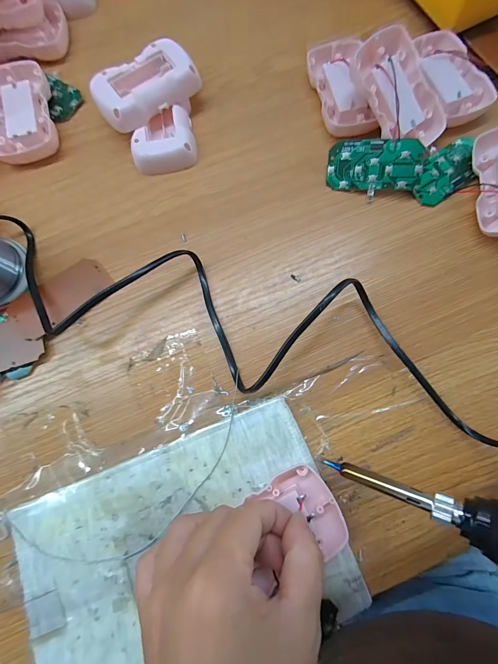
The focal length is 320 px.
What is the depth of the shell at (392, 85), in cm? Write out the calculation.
Edges: (376, 31), (427, 146)
Actual size ≈ 10.1 cm
Apparent size = √((427 − 376)² + (146 − 31)²) = 126 px
Depth = focal length × actual size / apparent size = 320 × 10.1 / 126 = 25.7 cm
